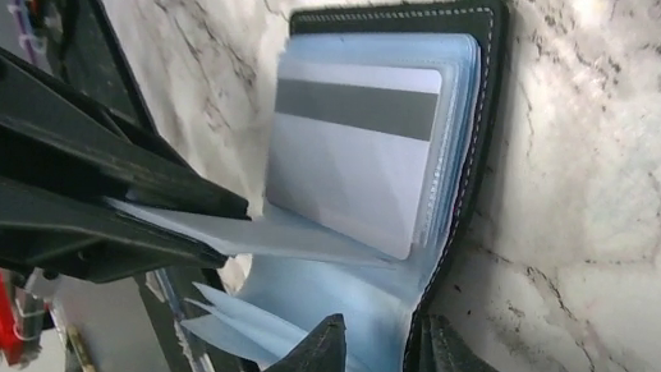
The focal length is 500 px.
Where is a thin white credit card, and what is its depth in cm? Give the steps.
Location: (348, 155)
Opposite edges: (343, 233), (361, 65)
Span in the image = √((361 − 343)² + (233 − 65)²) = 169 px
Real span ≈ 5.4 cm
Distance = focal length × real span ÷ span in the image = 500 × 5.4 ÷ 169 = 16.0 cm
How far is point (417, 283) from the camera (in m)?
0.151
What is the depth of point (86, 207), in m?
0.149
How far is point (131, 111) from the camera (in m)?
0.351
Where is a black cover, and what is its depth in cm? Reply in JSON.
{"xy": [482, 18], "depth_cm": 13.0}
